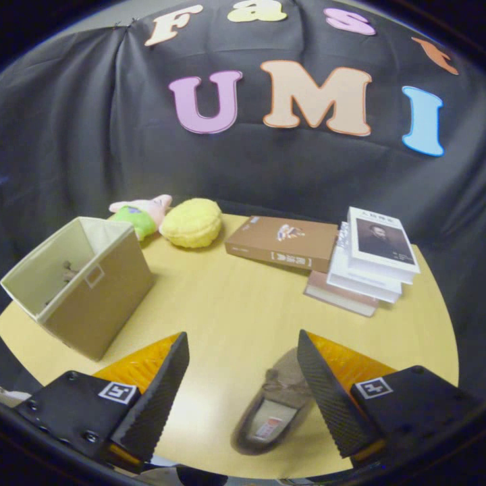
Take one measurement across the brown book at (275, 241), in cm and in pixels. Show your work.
Physical size ≈ 26.4 cm
Opposite edges: (229, 236), (333, 249)
Size in the image = √((333 − 229)² + (249 − 236)²) = 105 px
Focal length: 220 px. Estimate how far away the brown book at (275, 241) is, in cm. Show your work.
Depth = focal length × physical size ÷ size in the image = 220 × 26.4 ÷ 105 = 55.3 cm
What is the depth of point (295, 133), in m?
0.618
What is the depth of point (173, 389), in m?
0.093
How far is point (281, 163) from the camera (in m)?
0.705
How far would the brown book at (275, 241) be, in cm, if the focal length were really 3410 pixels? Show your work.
Depth = focal length × physical size ÷ size in the image = 3410 × 26.4 ÷ 105 = 857.4 cm
